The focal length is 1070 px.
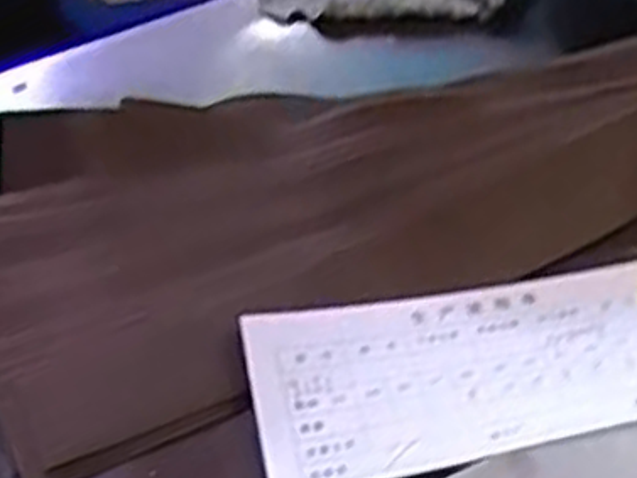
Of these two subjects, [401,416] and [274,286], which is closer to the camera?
[401,416]

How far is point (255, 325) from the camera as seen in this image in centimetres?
48.5

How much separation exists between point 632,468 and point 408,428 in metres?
0.094

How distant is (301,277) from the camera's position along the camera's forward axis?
50.7 cm

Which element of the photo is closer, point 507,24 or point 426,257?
point 426,257

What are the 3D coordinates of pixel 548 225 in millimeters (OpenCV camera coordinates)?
(112, -7, 512)

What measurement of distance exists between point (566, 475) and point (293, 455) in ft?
0.365

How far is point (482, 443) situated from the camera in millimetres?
430

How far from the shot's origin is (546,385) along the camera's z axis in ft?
1.480

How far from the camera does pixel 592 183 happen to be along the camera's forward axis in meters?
0.517

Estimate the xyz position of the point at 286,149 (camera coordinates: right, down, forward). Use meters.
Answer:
(-0.016, -0.046, 0.571)

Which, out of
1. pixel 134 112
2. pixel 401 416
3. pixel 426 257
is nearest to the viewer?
pixel 401 416

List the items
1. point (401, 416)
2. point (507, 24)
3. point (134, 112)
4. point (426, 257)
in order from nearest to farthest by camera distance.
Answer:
point (401, 416), point (426, 257), point (134, 112), point (507, 24)

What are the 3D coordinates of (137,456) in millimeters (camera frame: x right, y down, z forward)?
(-76, 92, 456)

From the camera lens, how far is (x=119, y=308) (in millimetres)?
520

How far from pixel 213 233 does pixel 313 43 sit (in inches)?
8.90

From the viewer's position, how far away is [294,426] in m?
0.444

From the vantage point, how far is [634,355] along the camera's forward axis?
457 millimetres

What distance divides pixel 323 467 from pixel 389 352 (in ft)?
0.219

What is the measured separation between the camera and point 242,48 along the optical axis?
73.2 centimetres

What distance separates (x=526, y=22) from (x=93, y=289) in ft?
1.088

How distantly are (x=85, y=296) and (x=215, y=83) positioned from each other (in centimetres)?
23.7

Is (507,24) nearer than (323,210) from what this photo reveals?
No
